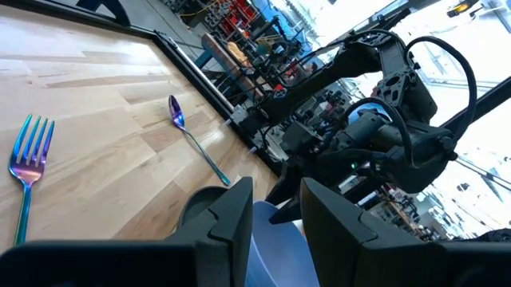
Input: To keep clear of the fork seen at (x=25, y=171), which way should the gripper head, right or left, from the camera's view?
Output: right
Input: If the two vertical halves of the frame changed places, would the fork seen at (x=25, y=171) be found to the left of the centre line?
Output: no
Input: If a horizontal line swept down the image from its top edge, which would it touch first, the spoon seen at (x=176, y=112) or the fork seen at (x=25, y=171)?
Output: the spoon
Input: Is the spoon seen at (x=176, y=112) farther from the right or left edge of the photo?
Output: right
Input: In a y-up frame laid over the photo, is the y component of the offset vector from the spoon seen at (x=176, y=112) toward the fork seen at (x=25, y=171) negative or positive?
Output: negative
